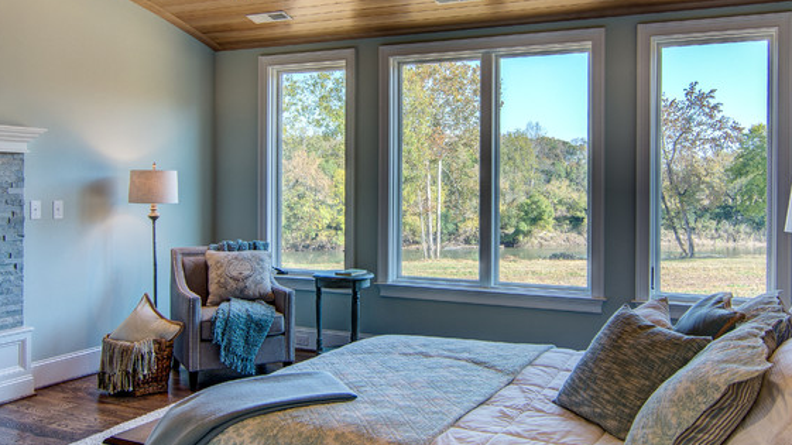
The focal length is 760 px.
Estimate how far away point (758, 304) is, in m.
2.598
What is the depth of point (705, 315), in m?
2.547
